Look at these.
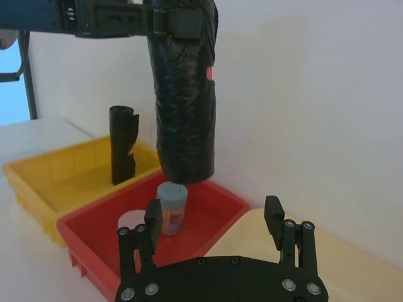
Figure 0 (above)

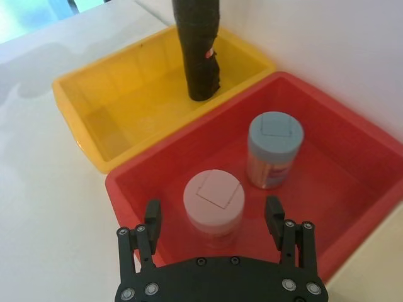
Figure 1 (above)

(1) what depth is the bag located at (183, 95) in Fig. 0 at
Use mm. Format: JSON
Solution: {"estimate_mm": 184}
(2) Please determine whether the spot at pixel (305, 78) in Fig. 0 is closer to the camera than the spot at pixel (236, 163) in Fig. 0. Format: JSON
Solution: {"estimate": true}
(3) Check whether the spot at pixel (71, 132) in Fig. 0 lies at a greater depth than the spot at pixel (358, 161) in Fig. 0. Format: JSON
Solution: {"estimate": true}
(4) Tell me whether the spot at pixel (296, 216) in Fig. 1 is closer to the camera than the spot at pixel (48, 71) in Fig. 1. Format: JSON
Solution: {"estimate": true}
